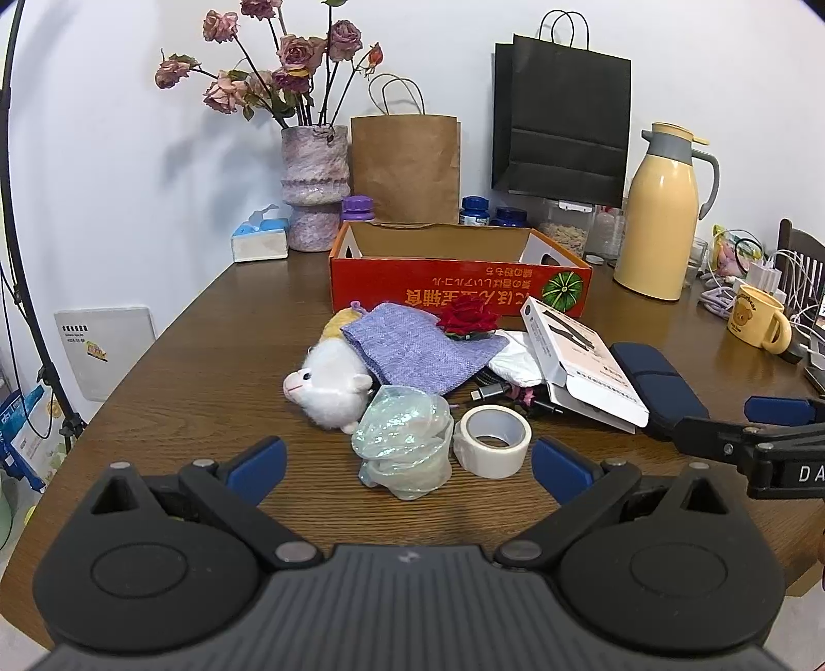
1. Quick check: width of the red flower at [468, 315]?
2.0 inches
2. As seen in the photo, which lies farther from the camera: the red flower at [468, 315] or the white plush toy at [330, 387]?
The red flower
